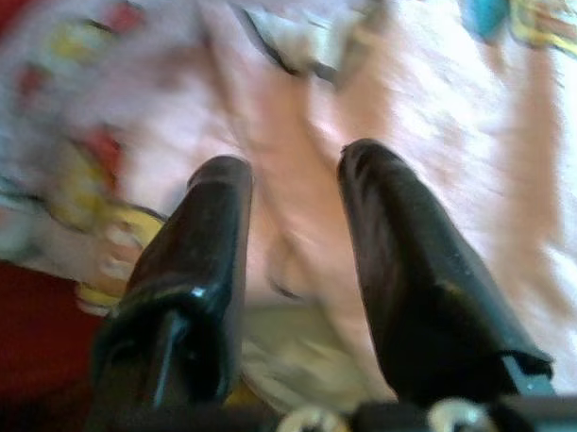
The estimated depth of the pink quilt seen at (415, 111) from the camera is 222 mm.
In the comparison between pixel (241, 163) and pixel (45, 160), the closer to the camera is pixel (241, 163).
Between pixel (276, 174) and the pink quilt seen at (415, 111), the distance is 92 mm.
Looking through the camera, pixel (560, 113) is about 224 mm away.
